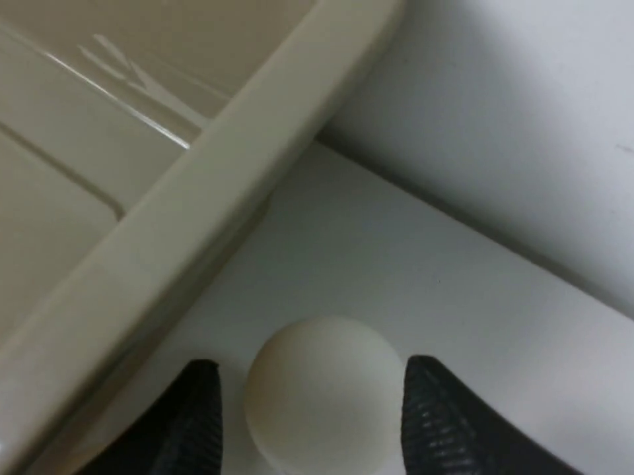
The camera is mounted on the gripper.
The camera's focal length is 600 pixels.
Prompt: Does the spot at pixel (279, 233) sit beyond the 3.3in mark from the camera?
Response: Yes

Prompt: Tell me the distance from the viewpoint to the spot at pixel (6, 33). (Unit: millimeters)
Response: 226mm

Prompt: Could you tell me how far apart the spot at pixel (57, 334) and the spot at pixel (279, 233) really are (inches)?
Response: 4.2in

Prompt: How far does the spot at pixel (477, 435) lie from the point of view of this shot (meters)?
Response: 0.086m

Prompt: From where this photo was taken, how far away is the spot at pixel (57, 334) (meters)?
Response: 0.082m

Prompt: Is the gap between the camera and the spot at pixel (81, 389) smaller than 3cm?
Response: No

